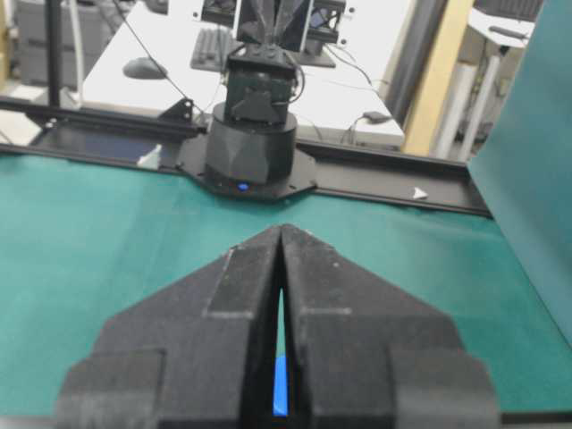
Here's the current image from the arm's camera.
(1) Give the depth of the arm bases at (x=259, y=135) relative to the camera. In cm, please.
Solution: 71.8 cm.
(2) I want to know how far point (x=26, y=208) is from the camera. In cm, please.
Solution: 68.1 cm.
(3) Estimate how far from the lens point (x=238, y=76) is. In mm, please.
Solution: 677 mm.
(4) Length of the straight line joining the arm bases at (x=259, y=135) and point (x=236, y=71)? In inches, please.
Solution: 3.3 in.
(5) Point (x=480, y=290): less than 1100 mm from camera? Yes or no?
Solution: Yes.
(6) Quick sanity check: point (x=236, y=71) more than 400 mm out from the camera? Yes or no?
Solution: Yes.
